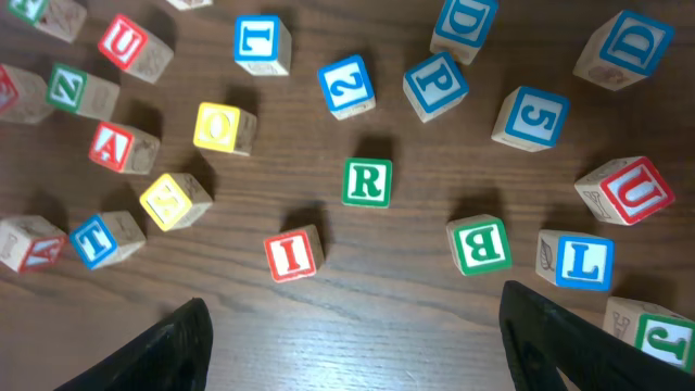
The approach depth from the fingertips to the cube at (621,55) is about 5.7 inches.
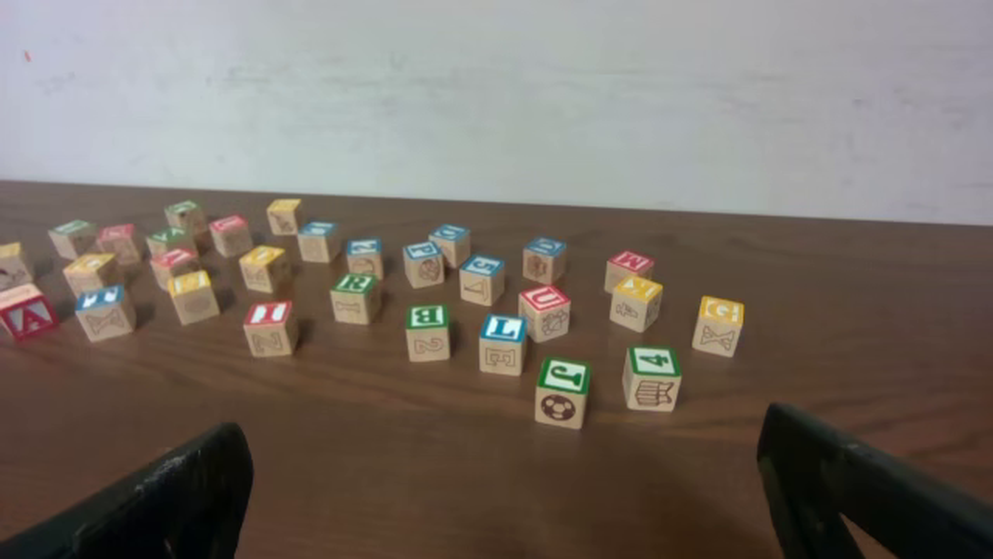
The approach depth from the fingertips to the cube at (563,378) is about 7.4 inches.
